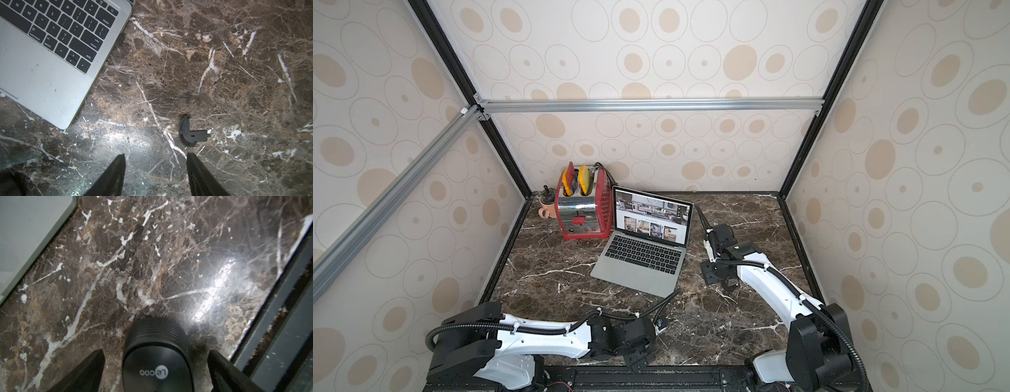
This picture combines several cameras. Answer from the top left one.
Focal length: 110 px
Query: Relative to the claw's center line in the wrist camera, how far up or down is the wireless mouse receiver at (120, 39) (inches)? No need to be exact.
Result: 3 inches up.
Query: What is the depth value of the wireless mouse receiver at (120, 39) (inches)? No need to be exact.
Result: 7 inches.
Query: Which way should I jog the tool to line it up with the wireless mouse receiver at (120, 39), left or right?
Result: Left.
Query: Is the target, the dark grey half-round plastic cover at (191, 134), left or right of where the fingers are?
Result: Right.
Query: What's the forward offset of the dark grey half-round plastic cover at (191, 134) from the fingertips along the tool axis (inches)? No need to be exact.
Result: 3 inches.
